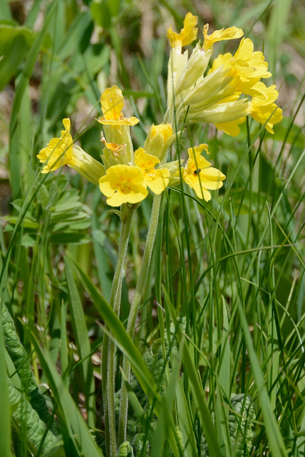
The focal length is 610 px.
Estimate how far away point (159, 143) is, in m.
0.164
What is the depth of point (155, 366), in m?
0.175
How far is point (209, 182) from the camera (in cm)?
16.7
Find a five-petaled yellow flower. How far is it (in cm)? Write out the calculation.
Location: (201, 173)
Endpoints: (192, 147), (210, 199)
Apparent size = sqrt((210 - 192)^2 + (199 - 147)^2) = 55 px
Actual size ≈ 1.5 cm
Depth = focal length * actual size / apparent size = 610 * 1.5 / 55 = 16.6 cm
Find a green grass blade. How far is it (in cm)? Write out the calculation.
Location: (81, 343)
Endpoints: (66, 260), (94, 426)
Apparent size = sqrt((94 - 66)^2 + (426 - 260)^2) = 168 px
Actual size ≈ 5.2 cm
Depth = focal length * actual size / apparent size = 610 * 5.2 / 168 = 18.9 cm
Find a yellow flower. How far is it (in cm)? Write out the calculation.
Location: (244, 69)
Endpoints: (229, 52), (264, 92)
Apparent size = sqrt((264 - 229)^2 + (92 - 52)^2) = 53 px
Actual size ≈ 1.5 cm
Depth = focal length * actual size / apparent size = 610 * 1.5 / 53 = 17.3 cm
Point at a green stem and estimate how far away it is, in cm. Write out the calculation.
Location: (135, 313)
Endpoints: (118, 445), (155, 196)
Apparent size = sqrt((155 - 118)^2 + (445 - 196)^2) = 252 px
Actual size ≈ 6.8 cm
Depth = focal length * actual size / apparent size = 610 * 6.8 / 252 = 16.5 cm
